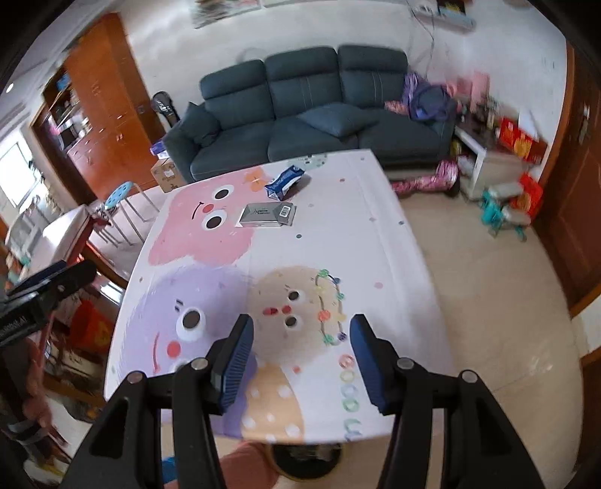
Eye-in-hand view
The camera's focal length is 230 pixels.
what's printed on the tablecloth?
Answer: colourful cartoon faces
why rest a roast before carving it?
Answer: Resting lets the juices settle back into the meat so fewer run out when it's cut.
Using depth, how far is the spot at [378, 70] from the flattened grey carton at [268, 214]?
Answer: about 1.75 meters
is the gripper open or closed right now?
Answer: open
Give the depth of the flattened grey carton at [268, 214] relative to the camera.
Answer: about 0.46 meters
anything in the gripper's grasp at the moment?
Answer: no, nothing
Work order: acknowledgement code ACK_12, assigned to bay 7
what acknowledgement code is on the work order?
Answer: The acknowledgement code is ACK_12.
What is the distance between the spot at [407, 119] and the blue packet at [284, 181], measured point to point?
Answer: about 1.34 meters
